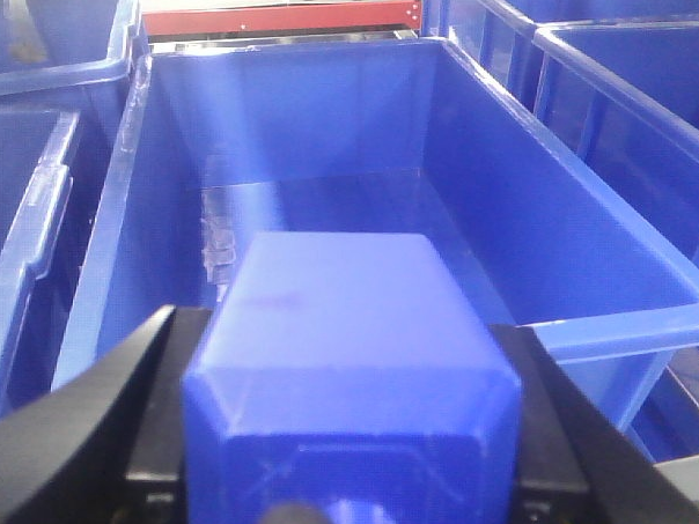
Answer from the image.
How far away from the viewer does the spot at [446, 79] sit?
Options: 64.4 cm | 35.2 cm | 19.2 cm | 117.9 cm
64.4 cm

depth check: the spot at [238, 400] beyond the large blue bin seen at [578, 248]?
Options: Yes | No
No

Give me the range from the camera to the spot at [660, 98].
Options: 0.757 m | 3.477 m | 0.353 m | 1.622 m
0.757 m

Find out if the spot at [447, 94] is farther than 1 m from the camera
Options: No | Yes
No

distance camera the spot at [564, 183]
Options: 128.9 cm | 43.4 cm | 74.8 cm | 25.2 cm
43.4 cm

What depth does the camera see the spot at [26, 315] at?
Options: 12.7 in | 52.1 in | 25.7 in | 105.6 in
12.7 in

